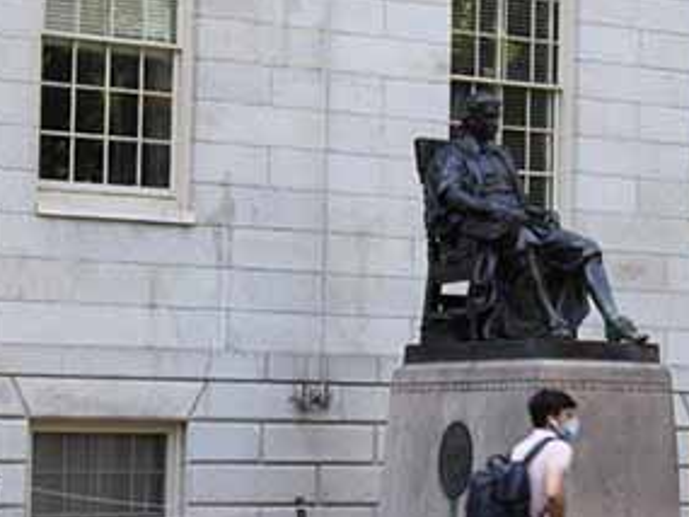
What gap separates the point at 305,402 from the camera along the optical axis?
2221 cm

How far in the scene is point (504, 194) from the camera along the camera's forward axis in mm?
19079

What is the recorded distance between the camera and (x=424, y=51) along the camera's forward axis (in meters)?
22.9

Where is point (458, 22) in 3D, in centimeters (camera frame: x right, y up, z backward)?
(99, 206, -2336)

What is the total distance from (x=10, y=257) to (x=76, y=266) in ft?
1.78

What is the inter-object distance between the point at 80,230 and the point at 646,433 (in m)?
5.27

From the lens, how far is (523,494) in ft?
47.4

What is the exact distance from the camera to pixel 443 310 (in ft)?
63.1

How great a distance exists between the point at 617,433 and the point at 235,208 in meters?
4.93

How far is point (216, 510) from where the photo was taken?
21790mm

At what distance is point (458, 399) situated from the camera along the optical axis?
18.6m

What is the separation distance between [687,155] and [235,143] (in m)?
4.64

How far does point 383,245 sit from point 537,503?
8338 millimetres

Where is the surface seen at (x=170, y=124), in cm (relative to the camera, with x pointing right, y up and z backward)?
(-140, 108, -2179)

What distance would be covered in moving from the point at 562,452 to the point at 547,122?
31.0 feet

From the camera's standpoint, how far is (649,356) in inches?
726

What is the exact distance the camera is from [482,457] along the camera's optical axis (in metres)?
18.2

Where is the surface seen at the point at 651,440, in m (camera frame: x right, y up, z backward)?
(2.10, -1.26, -18.32)
